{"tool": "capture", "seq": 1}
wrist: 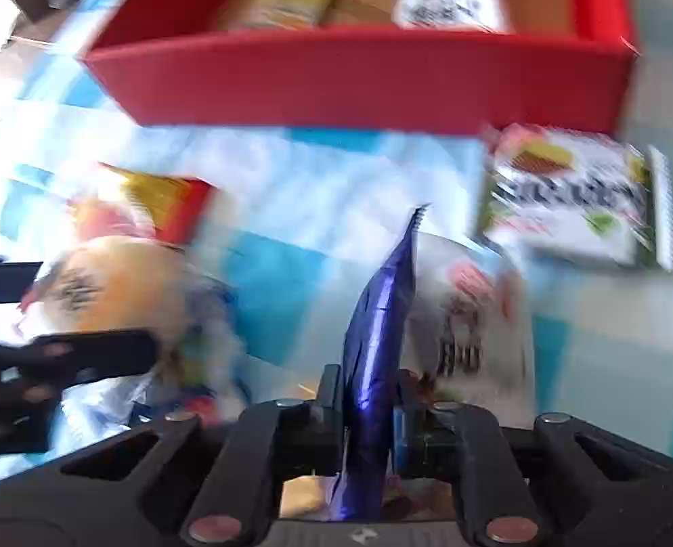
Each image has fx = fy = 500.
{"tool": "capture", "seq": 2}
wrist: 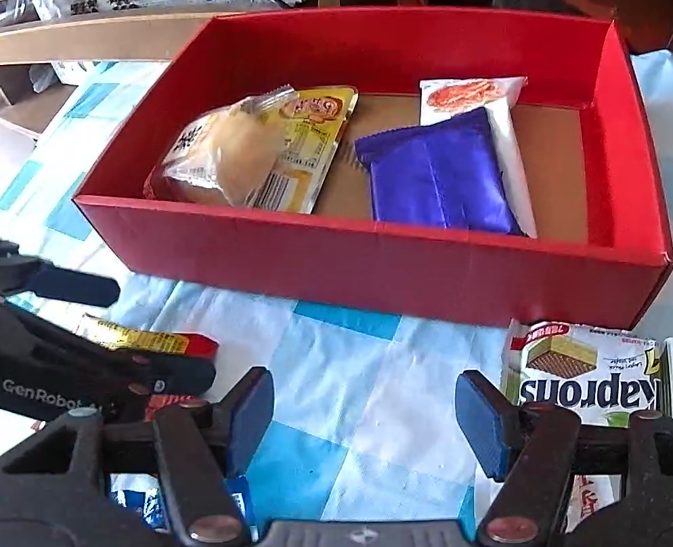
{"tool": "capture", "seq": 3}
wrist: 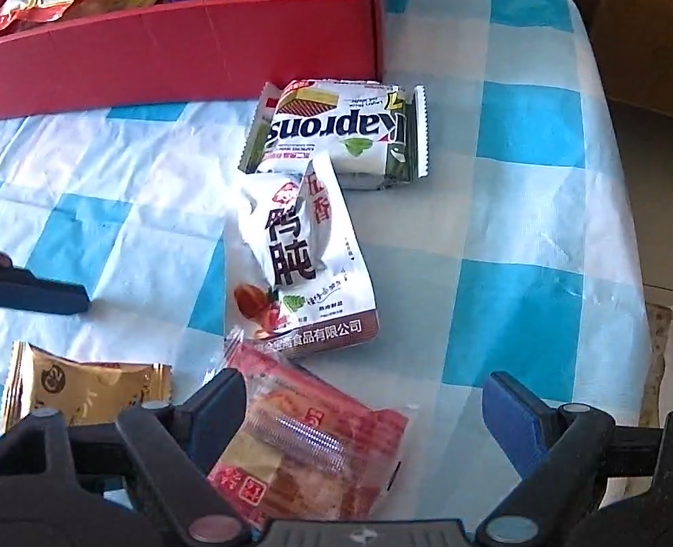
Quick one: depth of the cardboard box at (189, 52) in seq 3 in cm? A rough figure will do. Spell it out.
twenty-three centimetres
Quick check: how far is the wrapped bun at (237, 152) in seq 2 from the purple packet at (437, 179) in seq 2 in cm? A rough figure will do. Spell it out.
ten centimetres
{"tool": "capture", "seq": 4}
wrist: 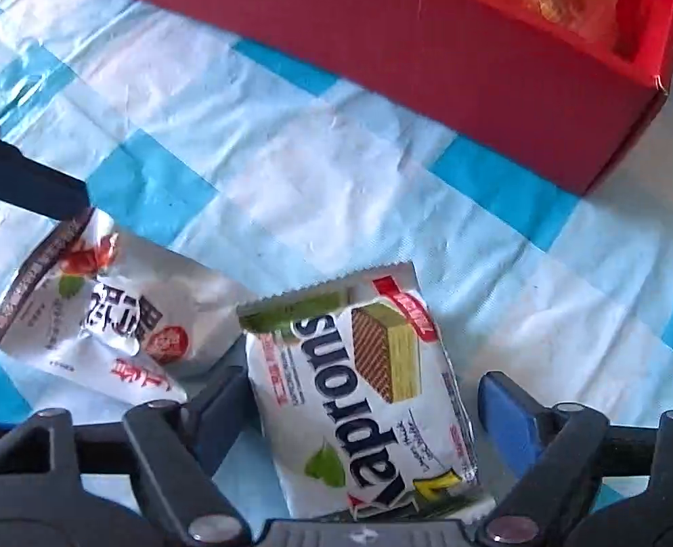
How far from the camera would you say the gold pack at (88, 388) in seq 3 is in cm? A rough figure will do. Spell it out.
eighteen centimetres
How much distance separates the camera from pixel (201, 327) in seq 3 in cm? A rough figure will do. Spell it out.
twenty-one centimetres
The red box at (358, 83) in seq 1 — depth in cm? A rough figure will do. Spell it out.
twenty-one centimetres
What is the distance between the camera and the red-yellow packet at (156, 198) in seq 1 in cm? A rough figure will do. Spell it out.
twenty-five centimetres
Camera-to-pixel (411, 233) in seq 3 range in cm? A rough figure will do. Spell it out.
twenty-two centimetres
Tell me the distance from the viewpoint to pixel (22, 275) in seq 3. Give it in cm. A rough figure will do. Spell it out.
nineteen centimetres
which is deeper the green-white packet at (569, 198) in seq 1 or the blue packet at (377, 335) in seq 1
the green-white packet
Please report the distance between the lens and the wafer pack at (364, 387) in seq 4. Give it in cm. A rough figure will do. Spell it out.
thirteen centimetres
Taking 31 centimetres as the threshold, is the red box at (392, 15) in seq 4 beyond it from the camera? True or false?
false
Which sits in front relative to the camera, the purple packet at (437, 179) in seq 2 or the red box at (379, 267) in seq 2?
the red box
